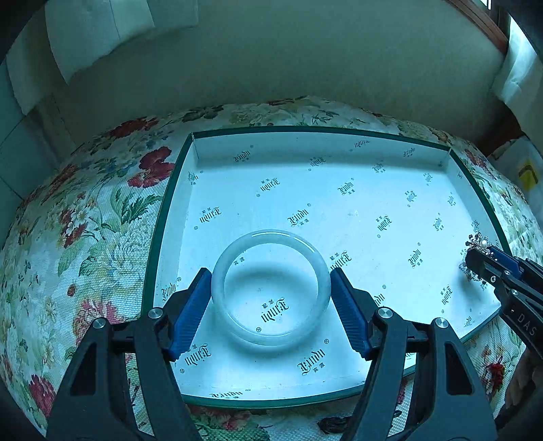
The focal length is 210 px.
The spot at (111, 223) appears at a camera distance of 0.163 meters.
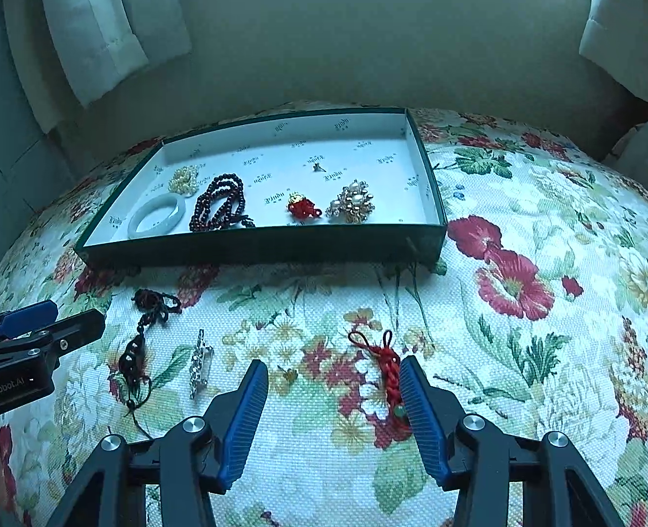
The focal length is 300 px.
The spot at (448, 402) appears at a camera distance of 0.079 meters.
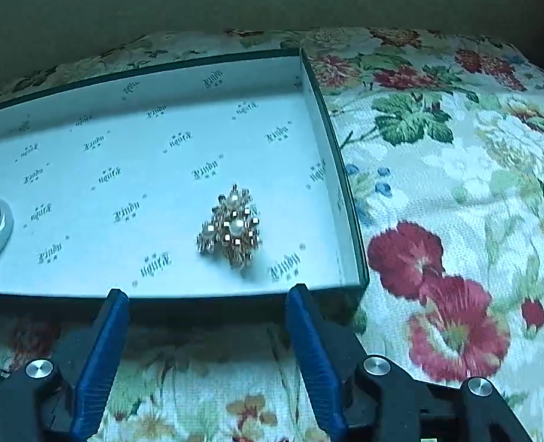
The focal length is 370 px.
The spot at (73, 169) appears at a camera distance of 0.255 meters.
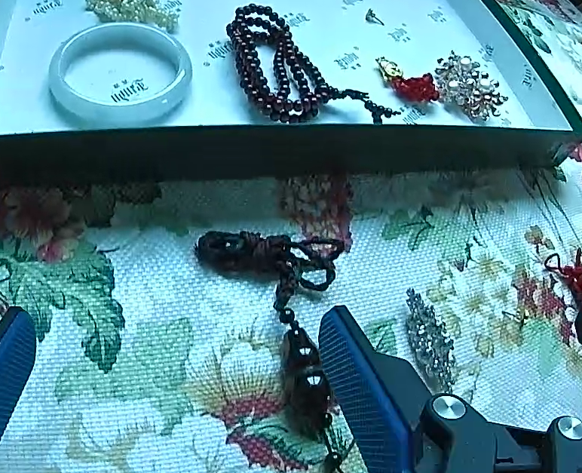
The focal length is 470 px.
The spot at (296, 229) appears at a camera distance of 0.191 meters.
